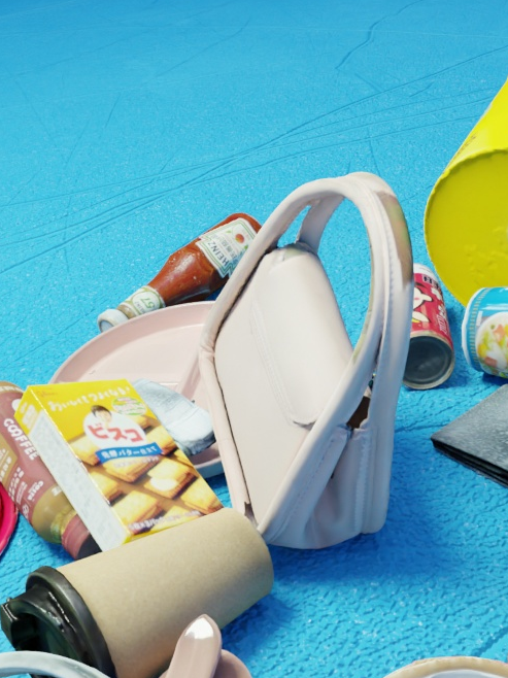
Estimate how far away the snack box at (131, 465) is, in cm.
64.2
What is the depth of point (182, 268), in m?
0.904
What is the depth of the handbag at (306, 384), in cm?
60.9
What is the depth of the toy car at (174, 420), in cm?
70.5
